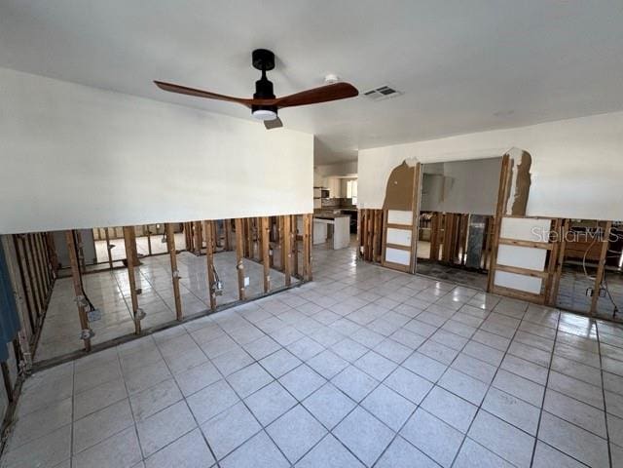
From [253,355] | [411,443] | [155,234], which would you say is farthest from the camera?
[155,234]

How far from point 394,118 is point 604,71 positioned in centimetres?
183

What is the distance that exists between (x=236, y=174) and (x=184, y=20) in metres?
2.01

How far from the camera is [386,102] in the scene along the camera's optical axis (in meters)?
2.73

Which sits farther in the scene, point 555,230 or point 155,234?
point 155,234

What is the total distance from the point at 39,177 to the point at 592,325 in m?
6.32

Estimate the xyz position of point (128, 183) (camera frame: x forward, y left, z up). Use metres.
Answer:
(2.62, 1.95, 0.53)

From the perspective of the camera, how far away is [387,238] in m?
5.45

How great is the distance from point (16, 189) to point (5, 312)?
1.04m

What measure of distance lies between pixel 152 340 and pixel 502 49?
4.13 m

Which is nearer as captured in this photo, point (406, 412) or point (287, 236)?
point (406, 412)

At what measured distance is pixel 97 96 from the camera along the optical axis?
238 cm

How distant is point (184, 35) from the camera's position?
1.58 meters

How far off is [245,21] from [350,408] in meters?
2.70

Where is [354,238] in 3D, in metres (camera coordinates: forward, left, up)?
(8.97, -1.58, -0.16)

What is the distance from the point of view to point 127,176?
102 inches

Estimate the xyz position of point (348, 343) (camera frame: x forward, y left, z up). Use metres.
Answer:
(2.69, -0.41, -1.19)

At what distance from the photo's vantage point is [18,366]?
2.20m

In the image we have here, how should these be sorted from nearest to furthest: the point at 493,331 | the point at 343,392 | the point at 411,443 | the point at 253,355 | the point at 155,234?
the point at 411,443 → the point at 343,392 → the point at 253,355 → the point at 493,331 → the point at 155,234

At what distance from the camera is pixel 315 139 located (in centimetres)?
462

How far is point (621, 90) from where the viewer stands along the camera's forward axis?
2.35 meters

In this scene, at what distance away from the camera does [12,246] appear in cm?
256

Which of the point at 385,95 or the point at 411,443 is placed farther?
the point at 385,95
